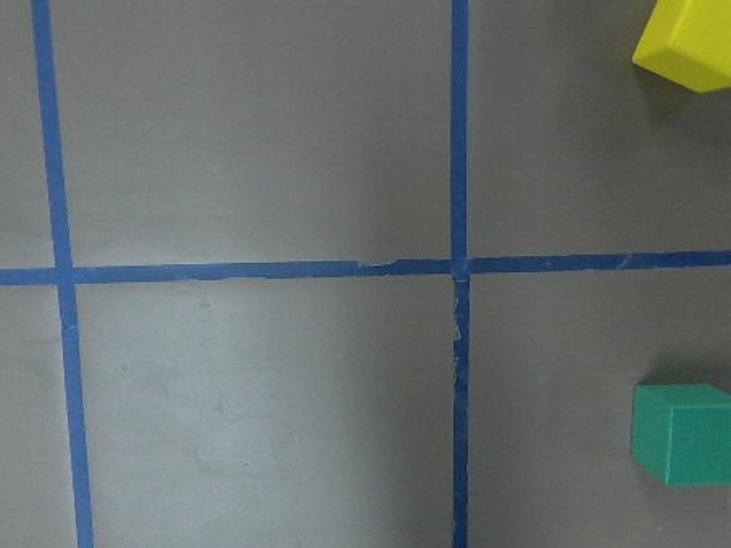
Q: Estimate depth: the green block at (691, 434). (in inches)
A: The depth is 17.2 inches.
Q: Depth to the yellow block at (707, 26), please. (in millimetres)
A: Around 411 millimetres.
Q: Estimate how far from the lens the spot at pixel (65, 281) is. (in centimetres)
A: Estimated at 45.1 centimetres.
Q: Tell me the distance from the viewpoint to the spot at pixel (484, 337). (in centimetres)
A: Roughly 47.3 centimetres from the viewpoint.
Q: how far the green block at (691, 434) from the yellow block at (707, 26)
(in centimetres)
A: approx 22.9 centimetres
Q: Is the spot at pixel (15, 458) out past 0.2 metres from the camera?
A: Yes
